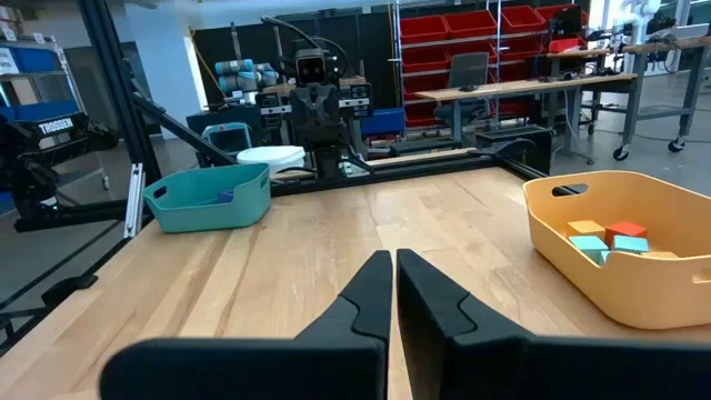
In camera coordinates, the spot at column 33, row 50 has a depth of 3.32 metres.
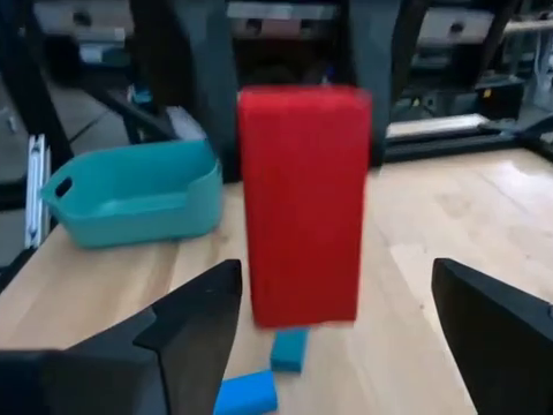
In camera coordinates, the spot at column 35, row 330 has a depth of 0.36 metres.
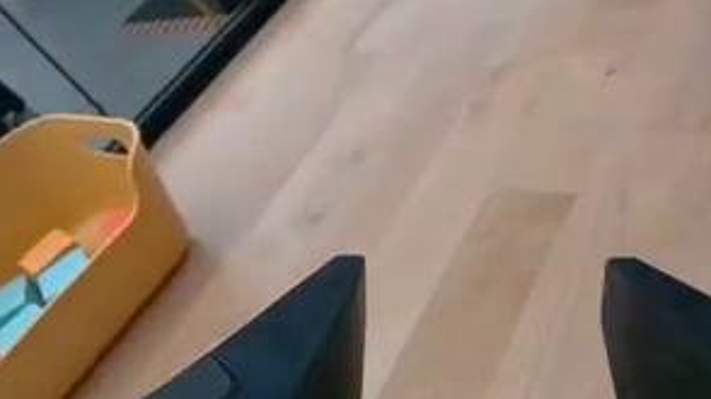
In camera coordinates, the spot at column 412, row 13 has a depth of 0.58 metres.
